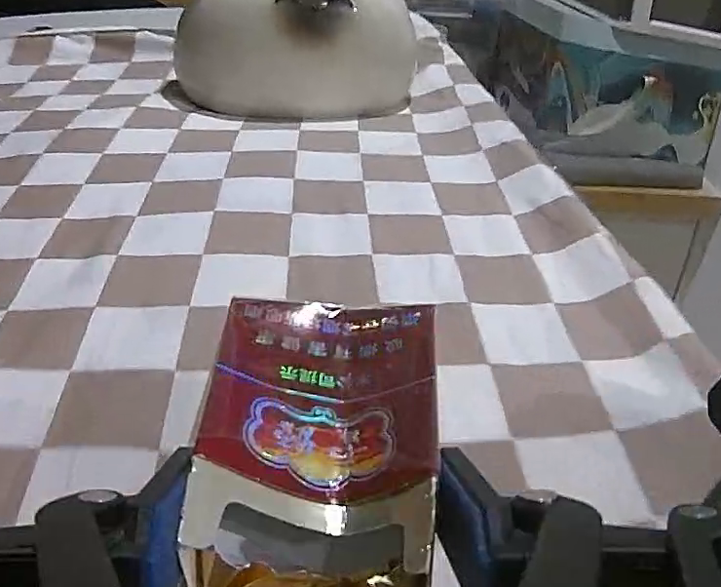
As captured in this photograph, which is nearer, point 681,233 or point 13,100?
point 13,100

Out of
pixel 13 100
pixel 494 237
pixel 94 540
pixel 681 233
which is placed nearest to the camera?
pixel 94 540

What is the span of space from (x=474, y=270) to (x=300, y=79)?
0.217m

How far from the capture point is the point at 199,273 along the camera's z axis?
1.027ft

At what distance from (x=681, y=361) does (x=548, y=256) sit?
0.096 meters

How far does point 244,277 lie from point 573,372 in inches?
5.68

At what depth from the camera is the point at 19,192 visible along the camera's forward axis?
14.66 inches

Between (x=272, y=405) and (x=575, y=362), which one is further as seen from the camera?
(x=575, y=362)

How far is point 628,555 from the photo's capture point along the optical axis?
0.311 ft

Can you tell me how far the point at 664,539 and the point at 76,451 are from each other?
0.184 meters

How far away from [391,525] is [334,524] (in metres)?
0.010

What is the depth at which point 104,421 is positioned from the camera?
0.759 feet

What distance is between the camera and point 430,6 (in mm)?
1126

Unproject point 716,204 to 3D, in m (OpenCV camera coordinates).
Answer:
(0.593, -0.147, 1.100)

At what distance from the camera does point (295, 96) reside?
47.9 cm

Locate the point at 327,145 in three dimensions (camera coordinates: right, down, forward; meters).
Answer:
(-0.020, -0.092, 0.449)

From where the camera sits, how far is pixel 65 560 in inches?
3.21

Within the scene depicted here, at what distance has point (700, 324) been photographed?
1174mm

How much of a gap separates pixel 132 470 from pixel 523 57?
41.07 inches

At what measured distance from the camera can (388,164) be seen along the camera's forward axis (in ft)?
1.414

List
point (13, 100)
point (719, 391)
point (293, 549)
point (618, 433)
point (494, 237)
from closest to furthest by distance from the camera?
point (293, 549) → point (719, 391) → point (618, 433) → point (494, 237) → point (13, 100)

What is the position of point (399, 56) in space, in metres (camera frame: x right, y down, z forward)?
(0.030, -0.172, 0.508)

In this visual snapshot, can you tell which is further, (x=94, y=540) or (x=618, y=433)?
(x=618, y=433)
